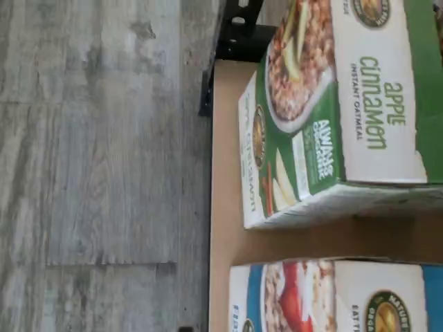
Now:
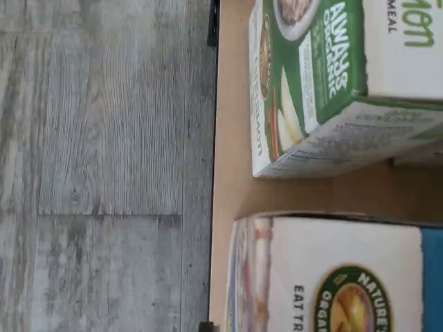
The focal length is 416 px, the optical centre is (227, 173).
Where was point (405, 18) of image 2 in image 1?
[367, 130]
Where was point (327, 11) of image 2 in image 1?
[315, 122]
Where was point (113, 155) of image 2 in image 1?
[115, 210]
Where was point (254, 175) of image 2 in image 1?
[245, 227]
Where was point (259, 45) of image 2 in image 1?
[252, 126]
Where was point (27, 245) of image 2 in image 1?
[35, 294]
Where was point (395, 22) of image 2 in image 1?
[361, 133]
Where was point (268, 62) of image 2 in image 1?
[262, 141]
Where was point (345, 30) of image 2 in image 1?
[329, 138]
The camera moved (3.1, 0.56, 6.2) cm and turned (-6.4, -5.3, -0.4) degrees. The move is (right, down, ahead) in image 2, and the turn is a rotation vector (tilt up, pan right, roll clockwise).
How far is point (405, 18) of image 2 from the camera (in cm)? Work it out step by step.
Match in image 1: (367, 130)
Lens distortion: small
Without the rotation = (367, 130) rotated by (6.4, 5.3, 0.4) degrees = (415, 81)
Shift in y = 81 - 18 = 63 px
Pixels from centre = 81 - 173 = -92 px
Depth = (focal length * move down - pixels from centre * move ahead) / shift = (416 * 0.56 - (-92) * 6.2) / 63 = (232.96 - (-570.4)) / 63 = 803.36 / 63 = 12.8 cm
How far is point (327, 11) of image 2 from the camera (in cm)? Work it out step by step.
Match in image 1: (315, 122)
Lens distortion: small
Without the rotation = (315, 122) rotated by (6.4, 5.3, 0.4) degrees = (359, 73)
Shift in y = 73 - 11 = 62 px
Pixels from centre = 73 - 173 = -100 px
Depth = (focal length * move down - pixels from centre * move ahead) / shift = (416 * 0.56 - (-100) * 6.2) / 62 = (232.96 - (-620)) / 62 = 852.96 / 62 = 13.8 cm
